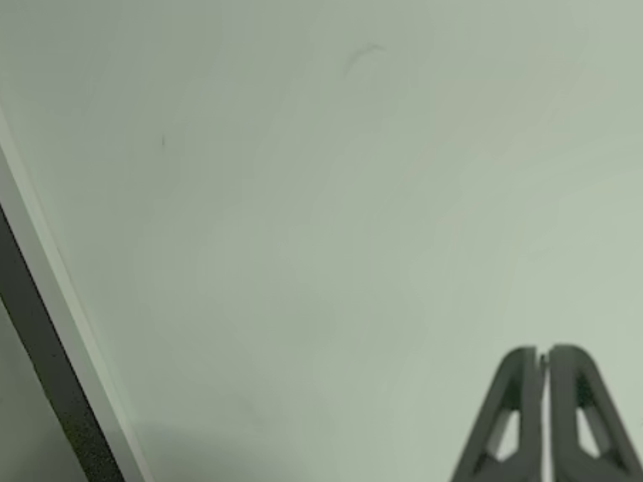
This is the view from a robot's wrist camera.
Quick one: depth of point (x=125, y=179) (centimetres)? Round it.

67

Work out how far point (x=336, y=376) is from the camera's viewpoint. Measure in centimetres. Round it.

72

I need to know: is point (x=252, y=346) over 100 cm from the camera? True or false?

False.

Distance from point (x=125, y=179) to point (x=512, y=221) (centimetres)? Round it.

33

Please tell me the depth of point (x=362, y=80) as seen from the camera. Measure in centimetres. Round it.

57

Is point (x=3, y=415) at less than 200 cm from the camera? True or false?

True.

